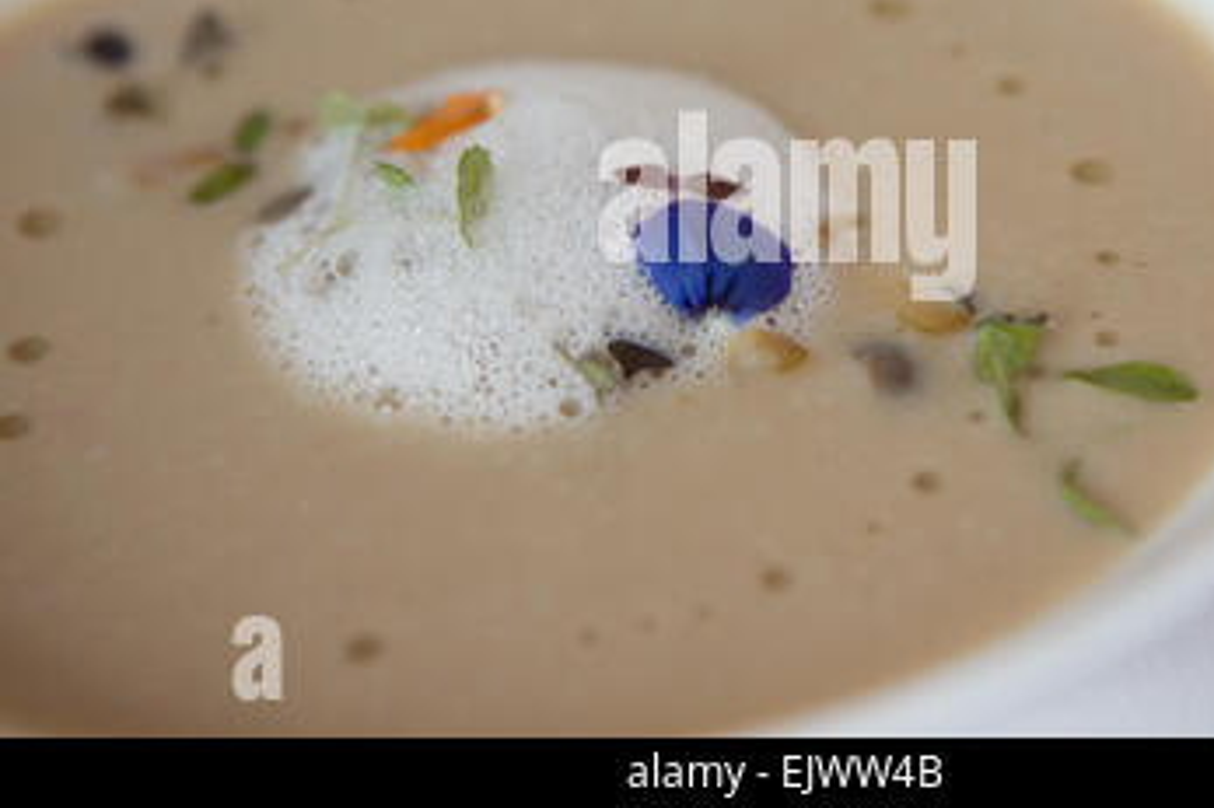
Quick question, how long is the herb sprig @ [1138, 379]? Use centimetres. I'd guess 1.1 cm.
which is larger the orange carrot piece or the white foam I think the white foam.
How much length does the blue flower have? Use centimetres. Somewhere around 1.5 cm.
